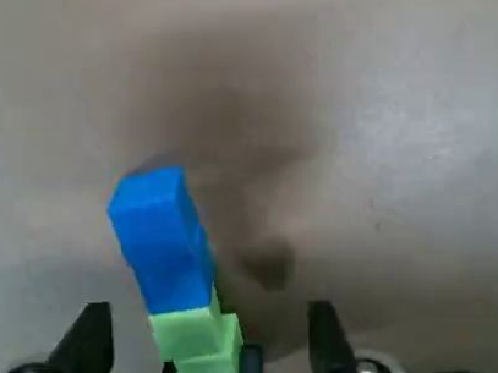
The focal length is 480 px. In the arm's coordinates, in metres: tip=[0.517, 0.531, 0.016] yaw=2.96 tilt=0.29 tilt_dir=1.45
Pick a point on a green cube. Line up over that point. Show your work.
Green cube: at (201, 352)
Where the gripper would land: (214, 314)
Error right in the picture ≈ -0.003 m
Error up in the picture ≈ 0.005 m, after correcting for the viewing angle (in raw pixels, the point is below the landing spot)
Picture right, in the arm's axes = (cos(yaw), sin(yaw)) = (cos(2.96), sin(2.96)) = (-0.984, 0.181)
Picture up, in the arm's axes = (-sin(yaw), cos(yaw)) = (-0.181, -0.984)
Move = error right × picture right + error up × picture up = -0.003 × (-0.984, 0.181) + 0.005 × (-0.181, -0.984) = (0.002, -0.005) m
New position = tip + move = (0.517, 0.531) + (0.002, -0.005) = (0.519, 0.526) m
Distance to move = √(0.002² + (-0.005)²) = 0.005 m
Lined up before moving (within 0.02 m)? 0.005 < 0.02, so yes
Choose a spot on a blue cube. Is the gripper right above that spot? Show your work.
Blue cube: at (163, 240)
Where the gripper would land: (214, 314)
Error right in the picture ≈ -0.012 m
Error up in the picture ≈ 0.042 m
Picture right, in the arm's axes = (cos(yaw), sin(yaw)) = (cos(2.96), sin(2.96)) = (-0.984, 0.181)
Picture up, in the arm's axes = (-sin(yaw), cos(yaw)) = (-0.181, -0.984)
Move = error right × picture right + error up × picture up = -0.012 × (-0.984, 0.181) + 0.042 × (-0.181, -0.984) = (0.004, -0.044) m
New position = tip + move = (0.517, 0.531) + (0.004, -0.044) = (0.521, 0.487) m
Distance to move = √(0.004² + (-0.044)²) = 0.044 m
Lined up (within 0.02 m)? 0.044 ≥ 0.02, so no
